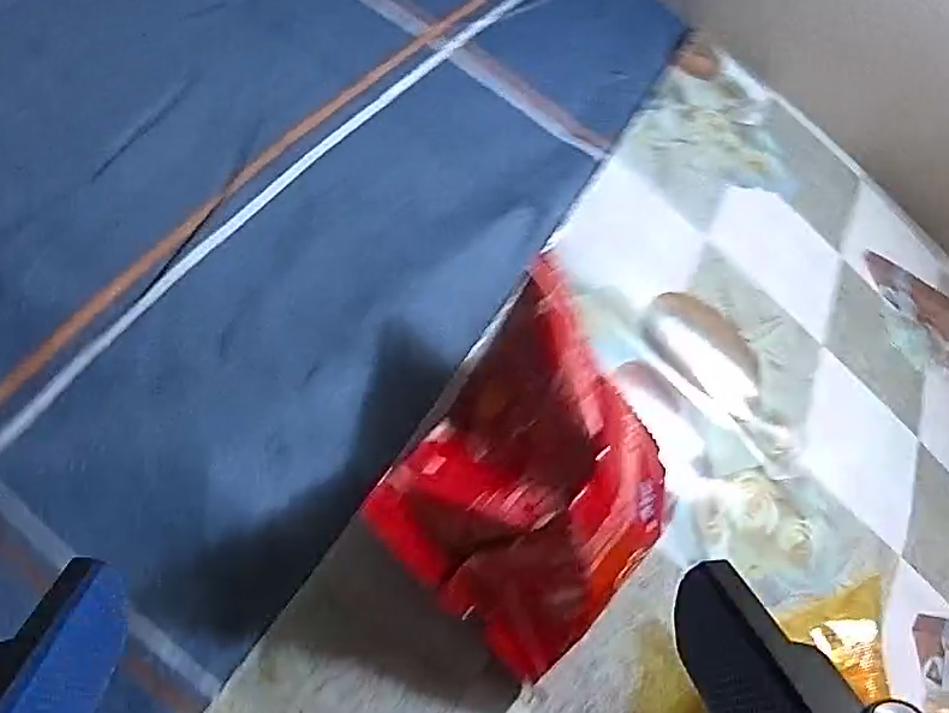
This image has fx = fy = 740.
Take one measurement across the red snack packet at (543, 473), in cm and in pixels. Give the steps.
Real size ~ 5.9 cm
Edges: (454, 404), (644, 552)
Size in pixels = sqrt((644 - 454)**2 + (552 - 404)**2) = 241 px
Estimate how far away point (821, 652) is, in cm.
8.0
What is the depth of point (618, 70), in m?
0.290
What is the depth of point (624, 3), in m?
0.319
